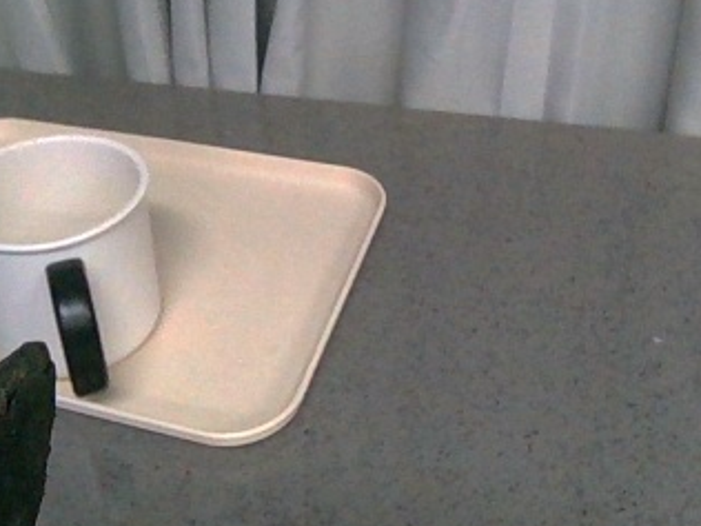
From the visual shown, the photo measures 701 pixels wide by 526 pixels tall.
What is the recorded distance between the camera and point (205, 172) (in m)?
0.588

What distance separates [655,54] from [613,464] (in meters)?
0.328

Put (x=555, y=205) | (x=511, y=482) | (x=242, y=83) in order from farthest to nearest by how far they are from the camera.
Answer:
(x=242, y=83)
(x=555, y=205)
(x=511, y=482)

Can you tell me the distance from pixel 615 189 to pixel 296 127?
0.745 ft

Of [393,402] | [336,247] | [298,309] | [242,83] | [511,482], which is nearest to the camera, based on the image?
[511,482]

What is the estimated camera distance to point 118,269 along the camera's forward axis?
0.406 m

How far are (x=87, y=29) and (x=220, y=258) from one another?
29.6cm

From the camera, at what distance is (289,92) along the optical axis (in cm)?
67.5

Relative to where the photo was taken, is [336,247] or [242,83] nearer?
[336,247]

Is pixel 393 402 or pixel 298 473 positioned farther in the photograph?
pixel 393 402

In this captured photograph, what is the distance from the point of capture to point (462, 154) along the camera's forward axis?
60.6 cm

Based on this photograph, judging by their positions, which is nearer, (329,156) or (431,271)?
(431,271)

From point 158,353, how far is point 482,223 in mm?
210

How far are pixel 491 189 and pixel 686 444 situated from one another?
220 mm

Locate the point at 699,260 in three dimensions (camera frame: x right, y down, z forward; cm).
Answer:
(20.0, -0.2, 50.6)

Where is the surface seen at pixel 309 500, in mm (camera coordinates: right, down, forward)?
(-17, 98, 380)

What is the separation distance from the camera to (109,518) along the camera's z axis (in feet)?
1.227

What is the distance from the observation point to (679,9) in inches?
22.56

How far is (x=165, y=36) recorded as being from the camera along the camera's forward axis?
2.211ft

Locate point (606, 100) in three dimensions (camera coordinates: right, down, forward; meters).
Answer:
(0.185, -0.117, 0.631)

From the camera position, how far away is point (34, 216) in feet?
1.507

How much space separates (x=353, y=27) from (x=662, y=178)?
9.45 inches

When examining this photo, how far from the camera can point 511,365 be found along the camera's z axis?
0.441m
